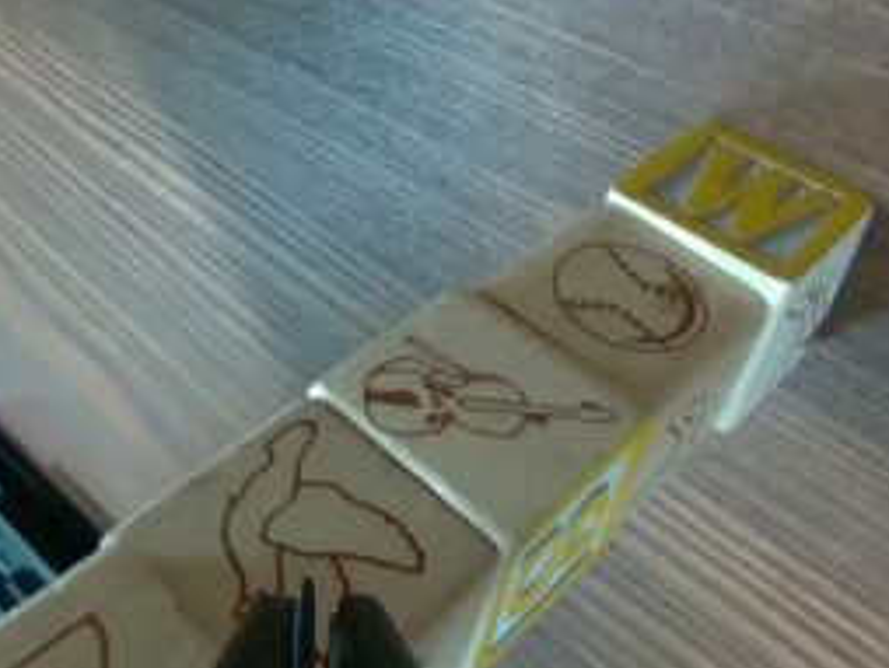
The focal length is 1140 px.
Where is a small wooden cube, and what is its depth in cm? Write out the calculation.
Position in the image: (481, 407)
Opposite edges: (425, 310), (575, 579)
Size in pixels = sqrt((575 - 425)^2 + (579 - 310)^2) = 308 px
Physical size: about 3.8 cm
Distance = focal length * physical size / size in pixels = 1140 * 3.8 / 308 = 14.1 cm
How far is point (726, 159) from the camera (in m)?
0.174
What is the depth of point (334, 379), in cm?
13.4
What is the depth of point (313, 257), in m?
0.280
